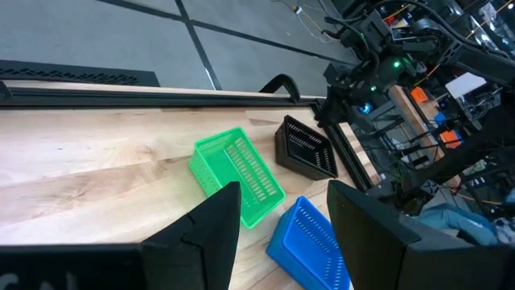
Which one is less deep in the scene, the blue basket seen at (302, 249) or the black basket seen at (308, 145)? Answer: The blue basket.
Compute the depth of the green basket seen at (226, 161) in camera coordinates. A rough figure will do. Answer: ~486mm.
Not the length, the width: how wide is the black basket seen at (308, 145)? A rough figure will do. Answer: ~169mm.
